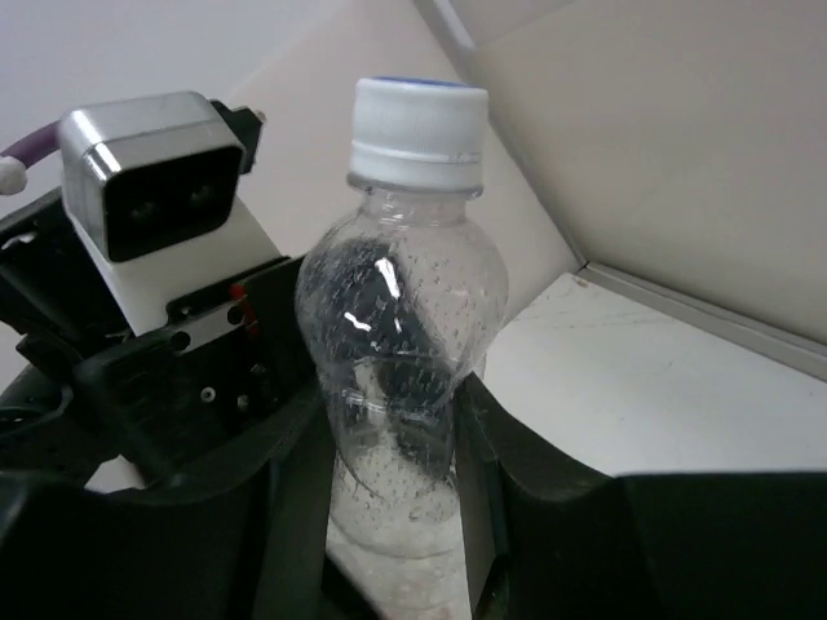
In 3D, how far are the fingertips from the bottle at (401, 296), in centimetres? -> ~4.3 centimetres
